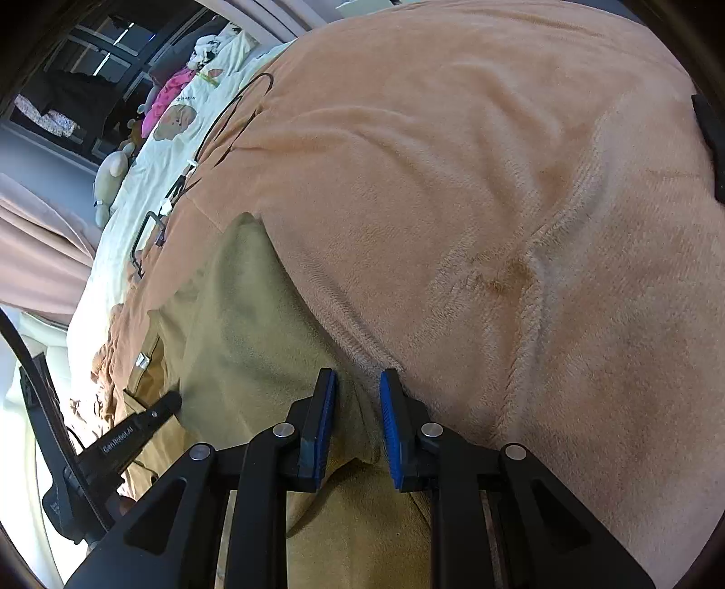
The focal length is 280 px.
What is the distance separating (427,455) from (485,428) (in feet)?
0.141

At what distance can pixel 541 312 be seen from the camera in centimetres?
10.5

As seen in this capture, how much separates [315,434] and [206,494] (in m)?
0.037

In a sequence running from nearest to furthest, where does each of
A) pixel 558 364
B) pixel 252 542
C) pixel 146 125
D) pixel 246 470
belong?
1. pixel 252 542
2. pixel 246 470
3. pixel 558 364
4. pixel 146 125

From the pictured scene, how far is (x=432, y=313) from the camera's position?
0.132m

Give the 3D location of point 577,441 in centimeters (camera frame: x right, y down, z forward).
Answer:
(8.3, 5.2, 8.2)

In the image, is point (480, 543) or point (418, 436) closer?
point (480, 543)

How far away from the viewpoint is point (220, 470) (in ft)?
0.218

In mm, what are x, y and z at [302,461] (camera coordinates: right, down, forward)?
(-17, 42, 71)

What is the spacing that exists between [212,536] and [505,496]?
7.6 centimetres

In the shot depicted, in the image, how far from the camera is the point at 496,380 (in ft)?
0.351

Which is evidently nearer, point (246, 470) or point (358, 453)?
point (246, 470)

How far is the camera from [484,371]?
111 millimetres

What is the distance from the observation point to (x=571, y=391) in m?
0.090

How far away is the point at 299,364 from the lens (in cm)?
14.9

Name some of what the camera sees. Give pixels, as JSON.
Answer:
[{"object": "olive cloth", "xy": [235, 326]}, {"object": "plush blanket", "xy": [498, 203]}]

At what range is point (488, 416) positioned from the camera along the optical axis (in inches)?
4.14
